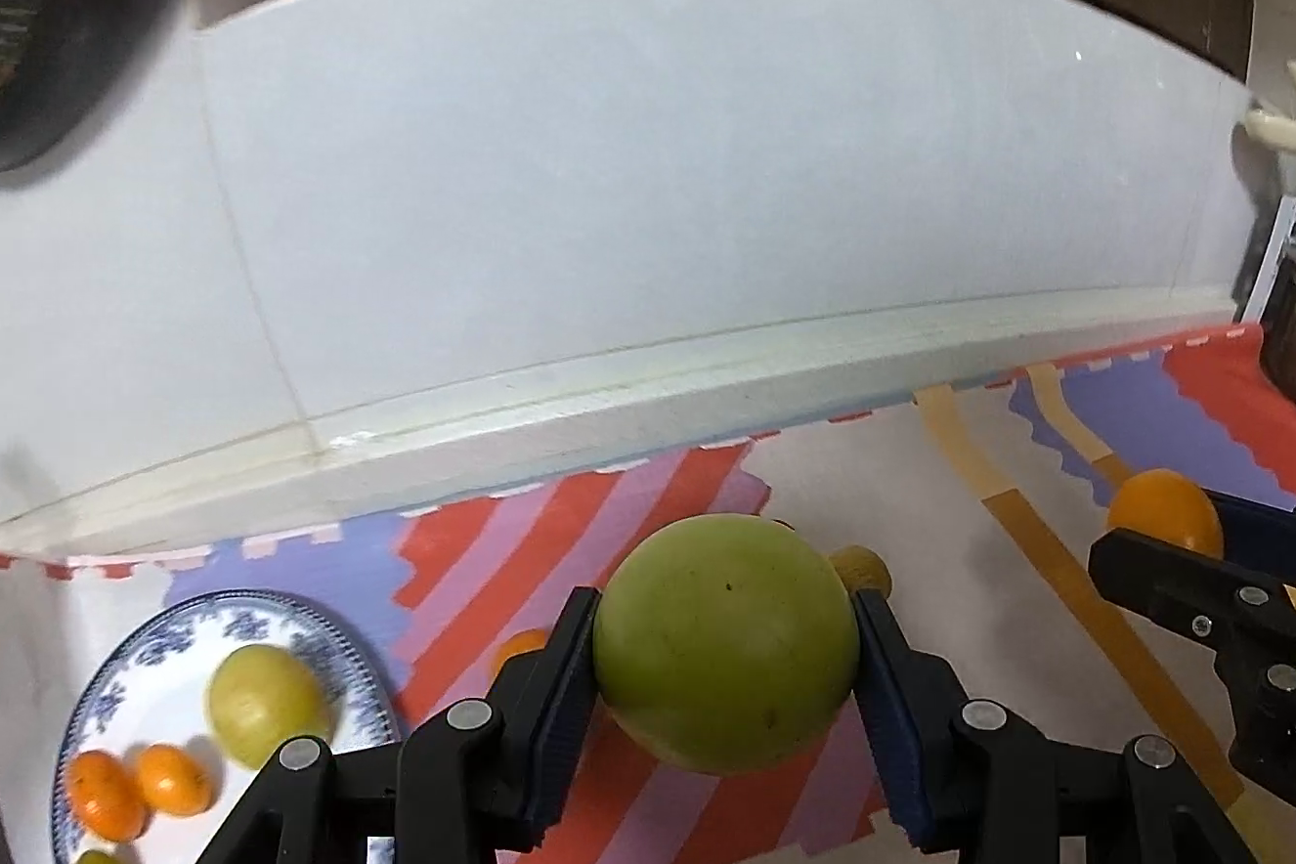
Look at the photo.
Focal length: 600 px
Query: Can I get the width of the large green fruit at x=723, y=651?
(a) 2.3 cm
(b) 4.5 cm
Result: b
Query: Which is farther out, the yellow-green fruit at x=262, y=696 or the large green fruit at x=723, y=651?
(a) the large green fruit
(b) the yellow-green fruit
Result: b
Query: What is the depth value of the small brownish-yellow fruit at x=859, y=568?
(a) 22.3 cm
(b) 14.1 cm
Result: a
